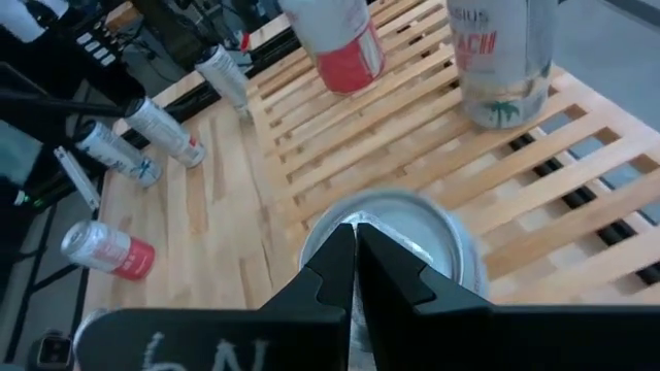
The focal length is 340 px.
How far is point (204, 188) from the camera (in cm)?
61.9
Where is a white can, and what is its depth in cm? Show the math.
Pixel: (150, 120)
Opposite edges: (132, 106), (201, 160)
Apparent size = √((201 − 132)² + (160 − 106)²) = 88 px
Actual size ≈ 15.2 cm
Distance = focal length × actual size / apparent size = 340 × 15.2 / 88 = 58.7 cm
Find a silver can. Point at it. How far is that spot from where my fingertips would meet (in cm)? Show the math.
Where the fingertips would meet: pixel (360, 240), depth ≈ 10.9 cm
Silver can: pixel (502, 29), depth ≈ 17.9 cm
Ahead = object depth − fingertip depth = 17.9 − 10.9 = 7.0 cm
Right of the fingertips ≈ 8.3 cm
Down from the fingertips ≈ -10.1 cm
Total distance = √(ahead² + right² + down²) = √(7.0² + 8.3² + (-10.1)²) = 14.8 cm
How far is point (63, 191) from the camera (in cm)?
82.2
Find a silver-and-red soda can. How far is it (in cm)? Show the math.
Pixel: (99, 247)
Opposite edges: (101, 270), (115, 229)
Apparent size = √((115 − 101)² + (270 − 229)²) = 43 px
Actual size ≈ 6.3 cm
Distance = focal length × actual size / apparent size = 340 × 6.3 / 43 = 49.8 cm
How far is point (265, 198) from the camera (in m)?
0.54
